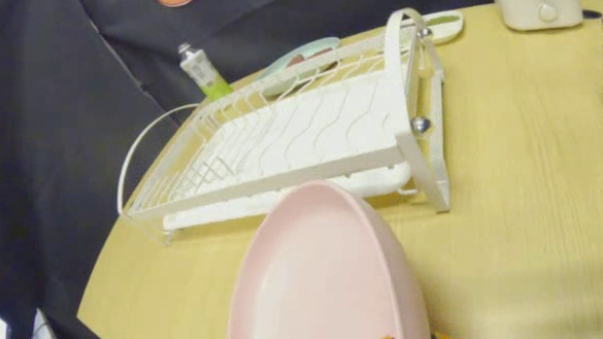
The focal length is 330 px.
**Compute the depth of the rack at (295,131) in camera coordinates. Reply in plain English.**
The depth of the rack at (295,131) is 43.6 cm.

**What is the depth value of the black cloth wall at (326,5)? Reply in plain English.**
The black cloth wall at (326,5) is at a depth of 73.3 cm.

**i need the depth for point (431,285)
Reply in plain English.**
Along the camera's viewing axis, point (431,285) is 18.2 cm out.

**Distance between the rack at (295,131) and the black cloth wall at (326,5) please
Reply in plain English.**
As the crow flies, the rack at (295,131) to the black cloth wall at (326,5) is 50.7 cm.

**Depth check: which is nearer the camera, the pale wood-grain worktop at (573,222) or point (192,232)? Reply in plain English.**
Looking at the pale wood-grain worktop at (573,222) and point (192,232), what sits nearer the lens is the pale wood-grain worktop at (573,222).

